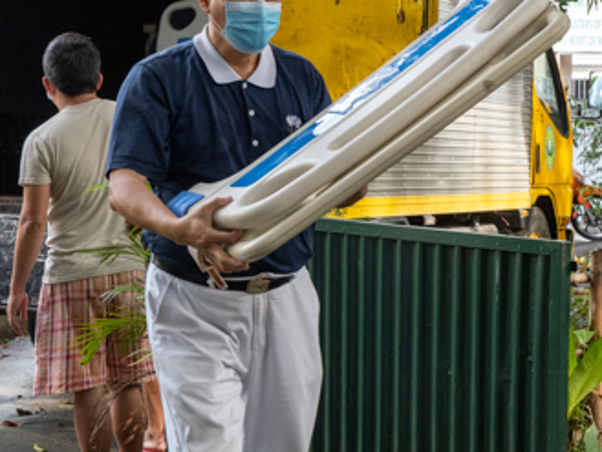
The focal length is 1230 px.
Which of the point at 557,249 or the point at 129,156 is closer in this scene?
the point at 129,156

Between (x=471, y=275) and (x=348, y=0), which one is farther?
(x=348, y=0)

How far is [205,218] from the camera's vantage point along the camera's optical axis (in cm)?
269

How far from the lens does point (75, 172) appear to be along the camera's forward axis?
4.81 metres

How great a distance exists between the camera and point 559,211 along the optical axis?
9408 mm

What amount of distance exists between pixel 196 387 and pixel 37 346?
81.0 inches

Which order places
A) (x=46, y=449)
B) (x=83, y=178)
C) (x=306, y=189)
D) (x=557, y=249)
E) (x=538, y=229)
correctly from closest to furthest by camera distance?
(x=306, y=189) < (x=557, y=249) < (x=83, y=178) < (x=46, y=449) < (x=538, y=229)

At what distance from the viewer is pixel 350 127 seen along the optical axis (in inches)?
107

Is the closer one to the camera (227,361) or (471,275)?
(227,361)

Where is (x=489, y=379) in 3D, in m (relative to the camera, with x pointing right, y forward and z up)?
(0.59, 3.84, -0.48)

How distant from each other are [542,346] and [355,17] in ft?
7.10

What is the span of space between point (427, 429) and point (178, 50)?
1620mm

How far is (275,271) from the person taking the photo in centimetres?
305

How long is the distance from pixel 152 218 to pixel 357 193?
1.56 ft

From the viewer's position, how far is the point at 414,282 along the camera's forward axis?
4.06 metres

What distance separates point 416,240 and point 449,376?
453 millimetres

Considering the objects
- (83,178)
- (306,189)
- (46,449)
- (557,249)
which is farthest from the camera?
(46,449)

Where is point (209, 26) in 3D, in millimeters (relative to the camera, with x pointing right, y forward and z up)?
(-229, 3100, 501)

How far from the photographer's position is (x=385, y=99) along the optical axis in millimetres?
2738

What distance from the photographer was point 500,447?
12.5ft

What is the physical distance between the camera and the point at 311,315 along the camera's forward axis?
3.19 metres

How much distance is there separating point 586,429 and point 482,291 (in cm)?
135

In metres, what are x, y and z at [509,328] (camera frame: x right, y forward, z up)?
(0.64, 3.77, -0.31)
